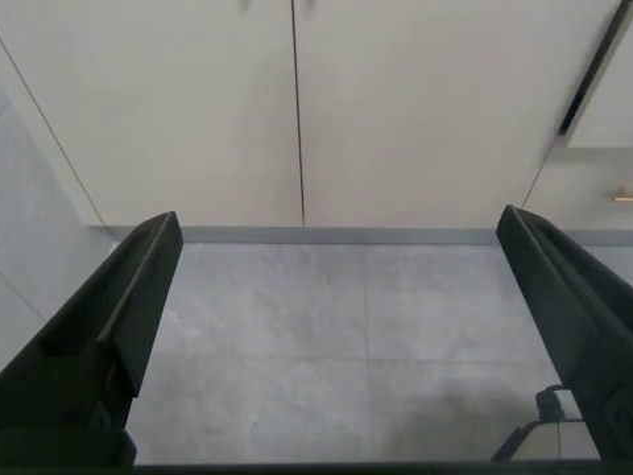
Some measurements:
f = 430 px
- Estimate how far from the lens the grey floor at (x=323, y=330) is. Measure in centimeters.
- 86.6 centimetres
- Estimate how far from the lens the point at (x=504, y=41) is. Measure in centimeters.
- 58.6 centimetres
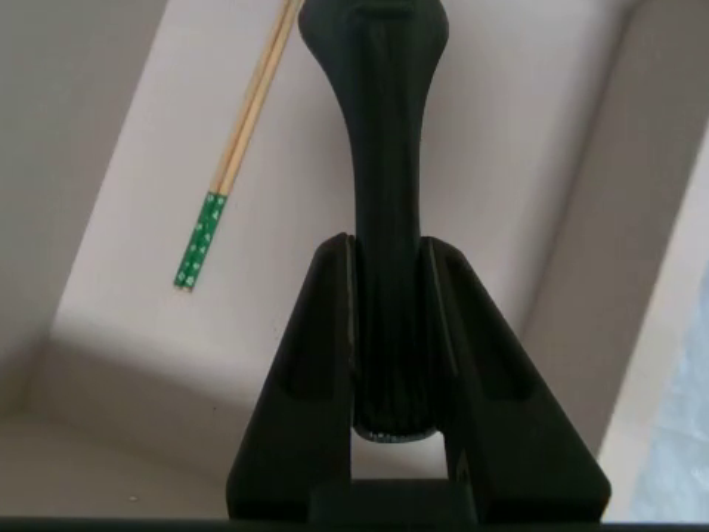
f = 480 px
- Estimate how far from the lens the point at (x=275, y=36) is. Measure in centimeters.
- 36.7 centimetres
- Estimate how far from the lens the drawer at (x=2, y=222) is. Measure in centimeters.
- 27.7 centimetres
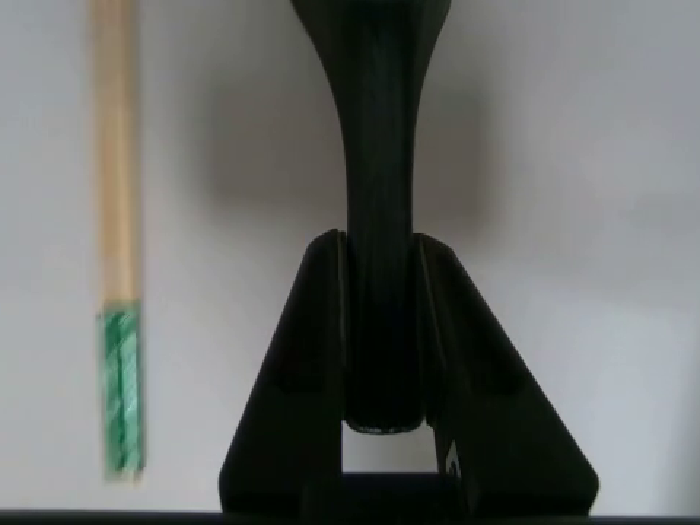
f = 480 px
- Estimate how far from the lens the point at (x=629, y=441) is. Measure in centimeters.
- 19.8 centimetres
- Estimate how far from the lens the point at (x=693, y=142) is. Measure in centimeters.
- 17.1 centimetres
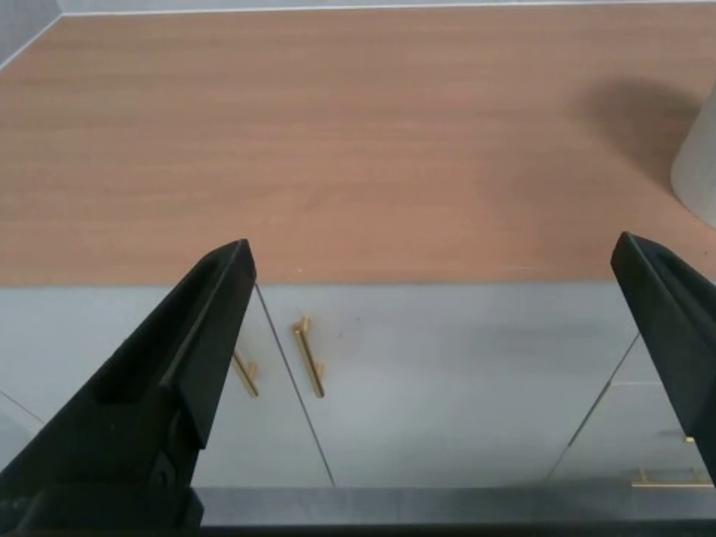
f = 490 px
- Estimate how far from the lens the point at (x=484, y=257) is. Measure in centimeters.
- 42.9 centimetres
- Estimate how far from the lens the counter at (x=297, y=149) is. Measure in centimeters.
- 55.9 centimetres
